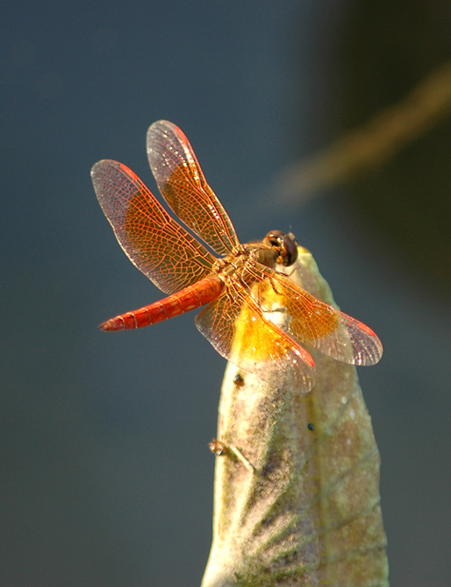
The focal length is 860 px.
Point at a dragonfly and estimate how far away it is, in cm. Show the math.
Position in the image: (223, 280)
Edges: (99, 162), (368, 364)
Span in the image = √((368 - 99)² + (364 - 162)²) = 336 px
True span ≈ 4.2 cm
Depth = focal length · true span / span in the image = 860 · 4.2 / 336 = 10.8 cm
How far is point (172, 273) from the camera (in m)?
0.11
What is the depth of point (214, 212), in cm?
11.0
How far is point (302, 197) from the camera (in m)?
0.13
